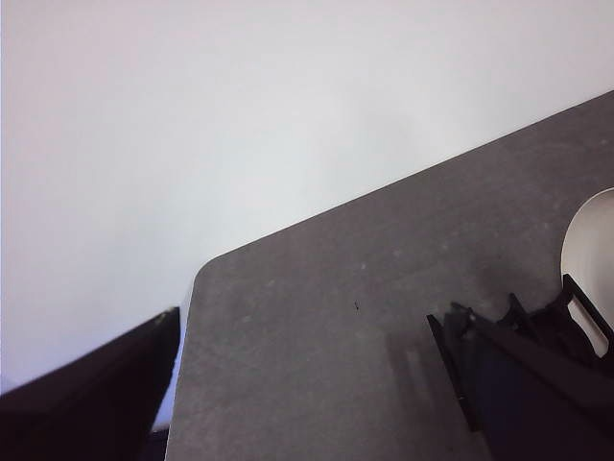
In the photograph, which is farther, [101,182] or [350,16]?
[101,182]

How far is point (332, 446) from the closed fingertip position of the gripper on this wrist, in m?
0.51

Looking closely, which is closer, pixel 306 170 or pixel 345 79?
pixel 345 79

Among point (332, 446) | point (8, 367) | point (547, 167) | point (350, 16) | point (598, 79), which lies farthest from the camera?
point (8, 367)

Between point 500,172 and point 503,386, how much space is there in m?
0.80

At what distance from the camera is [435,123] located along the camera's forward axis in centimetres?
85.3

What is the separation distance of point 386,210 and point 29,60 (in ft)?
2.21

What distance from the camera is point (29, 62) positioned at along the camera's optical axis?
2.334ft

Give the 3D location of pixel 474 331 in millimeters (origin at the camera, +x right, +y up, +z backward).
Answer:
(41, -26, -111)

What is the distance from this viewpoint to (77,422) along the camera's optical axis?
8.2 cm

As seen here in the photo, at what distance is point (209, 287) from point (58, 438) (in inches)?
34.12

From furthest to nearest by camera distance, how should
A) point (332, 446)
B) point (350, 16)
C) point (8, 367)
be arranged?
point (8, 367)
point (350, 16)
point (332, 446)

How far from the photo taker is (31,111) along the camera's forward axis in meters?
0.76

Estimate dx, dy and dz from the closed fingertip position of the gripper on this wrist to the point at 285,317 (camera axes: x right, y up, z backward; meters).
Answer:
(-0.051, -0.126, -0.639)

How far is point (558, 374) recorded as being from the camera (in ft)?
0.29

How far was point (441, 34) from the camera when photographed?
2.483 feet

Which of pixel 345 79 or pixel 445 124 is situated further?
pixel 445 124

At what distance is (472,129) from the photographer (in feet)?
2.86

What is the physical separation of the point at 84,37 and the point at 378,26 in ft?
1.57

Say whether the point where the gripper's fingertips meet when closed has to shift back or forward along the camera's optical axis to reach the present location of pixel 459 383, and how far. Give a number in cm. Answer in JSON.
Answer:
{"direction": "forward", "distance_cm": 40.5}

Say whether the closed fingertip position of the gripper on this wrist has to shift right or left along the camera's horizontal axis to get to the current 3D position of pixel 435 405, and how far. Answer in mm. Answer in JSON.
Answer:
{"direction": "right", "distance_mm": 154}

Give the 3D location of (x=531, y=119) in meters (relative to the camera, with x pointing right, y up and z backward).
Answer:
(0.432, 0.222, -0.873)

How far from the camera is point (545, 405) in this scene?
0.09 meters

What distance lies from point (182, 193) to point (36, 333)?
0.55m

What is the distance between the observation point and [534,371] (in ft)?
0.29

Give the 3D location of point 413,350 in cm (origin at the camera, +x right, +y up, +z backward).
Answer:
(14.3, -17.1, -62.6)

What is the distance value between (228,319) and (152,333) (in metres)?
0.74
